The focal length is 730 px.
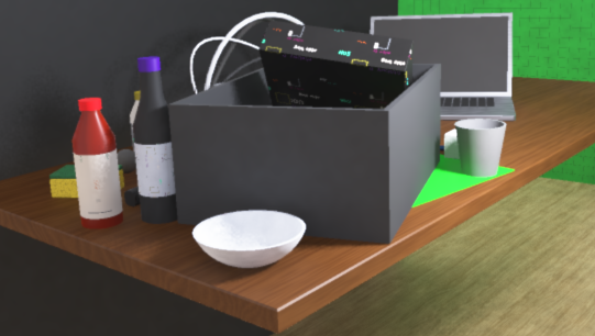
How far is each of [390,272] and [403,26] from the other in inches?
35.94

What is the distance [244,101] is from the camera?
1.20m

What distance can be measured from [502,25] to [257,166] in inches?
42.29

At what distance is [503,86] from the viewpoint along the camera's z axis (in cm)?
178.4

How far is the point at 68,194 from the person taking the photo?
45.45 inches

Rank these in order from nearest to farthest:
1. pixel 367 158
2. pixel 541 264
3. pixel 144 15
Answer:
pixel 367 158, pixel 144 15, pixel 541 264

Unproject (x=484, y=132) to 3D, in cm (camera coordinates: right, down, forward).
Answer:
(29.0, -5.6, 115.0)

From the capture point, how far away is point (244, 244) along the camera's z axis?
930mm

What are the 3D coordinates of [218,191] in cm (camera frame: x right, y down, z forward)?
(-10.7, 3.2, 98.6)

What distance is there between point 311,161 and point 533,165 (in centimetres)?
49.5

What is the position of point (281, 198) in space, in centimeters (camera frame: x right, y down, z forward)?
(-2.2, 3.9, 95.7)

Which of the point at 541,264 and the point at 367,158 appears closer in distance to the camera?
the point at 367,158

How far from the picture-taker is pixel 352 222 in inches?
36.71

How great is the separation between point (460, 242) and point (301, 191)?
1.85 meters

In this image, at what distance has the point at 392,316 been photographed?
7.042 feet

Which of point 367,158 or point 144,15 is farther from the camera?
point 144,15

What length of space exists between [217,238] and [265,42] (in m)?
0.34

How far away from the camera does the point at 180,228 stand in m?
1.00

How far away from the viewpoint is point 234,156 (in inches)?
37.93

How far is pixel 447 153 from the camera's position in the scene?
1.30 meters

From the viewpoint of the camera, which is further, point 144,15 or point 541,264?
point 541,264

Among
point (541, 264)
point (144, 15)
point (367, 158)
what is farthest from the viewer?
point (541, 264)

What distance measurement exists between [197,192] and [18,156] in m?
0.55
